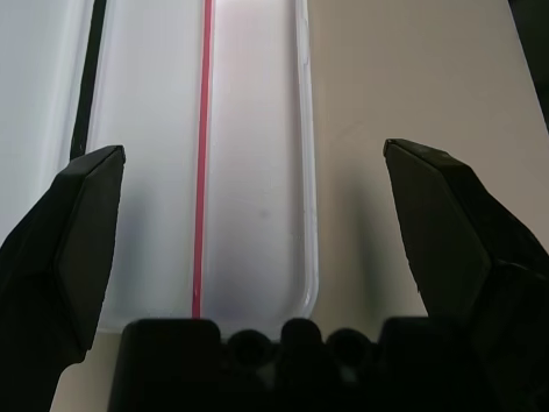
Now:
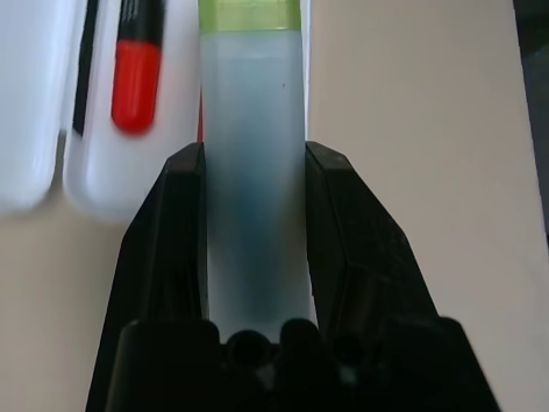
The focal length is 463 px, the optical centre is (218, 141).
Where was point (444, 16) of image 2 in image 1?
[456, 89]
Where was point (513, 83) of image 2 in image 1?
[542, 156]
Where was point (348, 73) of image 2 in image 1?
[359, 155]
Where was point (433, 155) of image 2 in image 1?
hidden
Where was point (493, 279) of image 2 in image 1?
out of view
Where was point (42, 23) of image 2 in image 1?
[34, 119]
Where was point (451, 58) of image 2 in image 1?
[470, 133]
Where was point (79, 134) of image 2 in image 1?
hidden
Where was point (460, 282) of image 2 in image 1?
hidden
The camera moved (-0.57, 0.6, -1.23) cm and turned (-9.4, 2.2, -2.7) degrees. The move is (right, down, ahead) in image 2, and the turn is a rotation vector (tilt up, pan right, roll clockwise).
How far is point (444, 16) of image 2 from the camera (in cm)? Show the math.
Match in image 1: (456, 89)
Lens distortion: small
Without the rotation = (456, 89) rotated by (9.4, -2.2, 2.7) degrees = (445, 23)
Shift in y = 23 - 16 = 7 px, too small to triangulate
Estimated depth ≈ 17.6 cm
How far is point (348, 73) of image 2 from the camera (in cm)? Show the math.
Match in image 1: (359, 155)
Lens distortion: small
Without the rotation = (359, 155) rotated by (9.4, -2.2, 2.7) degrees = (342, 85)
Shift in y = 85 - 73 = 12 px
Pixels from centre = 85 - 141 = -56 px
Depth = (focal length * move down - pixels from centre * move ahead) / shift = (463 * 0.6 - (-56) * (-1.23)) / 12 = (277.8 - 68.88) / 12 = 208.92 / 12 = 17.4 cm
